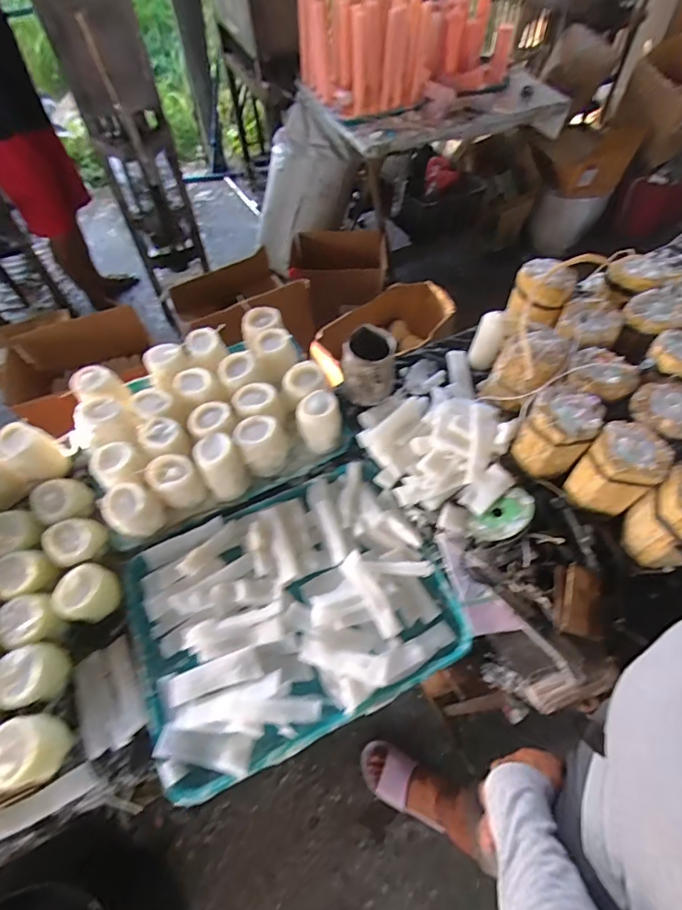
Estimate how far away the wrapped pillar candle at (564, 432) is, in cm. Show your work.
Endpoints: (578, 391), (535, 478)
Physical size ~ 14.3 cm
Size in pixels = sqrt((578 - 535)**2 + (478 - 391)**2) = 97 px
Focal length ~ 440 px
Distance from the camera = focal length * physical size / size in pixels = 440 * 14.3 / 97 = 64.9 cm
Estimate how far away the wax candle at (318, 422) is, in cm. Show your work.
Endpoints: (318, 390), (318, 454)
Physical size ~ 11.0 cm
Size in pixels = 454 - 390 = 64 px
Distance from the camera = focal length * physical size / size in pixels = 440 * 11.0 / 64 = 75.6 cm
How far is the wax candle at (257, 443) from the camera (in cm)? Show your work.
Endpoints: (261, 415), (261, 478)
Physical size ~ 10.6 cm
Size in pixels = 478 - 415 = 63 px
Distance from the camera = focal length * physical size / size in pixels = 440 * 10.6 / 63 = 74.0 cm
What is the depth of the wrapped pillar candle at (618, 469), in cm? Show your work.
Endpoints: (651, 430), (589, 511)
Physical size ~ 14.3 cm
Size in pixels = sqrt((651 - 589)**2 + (511 - 430)**2) = 102 px
Distance from the camera = focal length * physical size / size in pixels = 440 * 14.3 / 102 = 61.7 cm
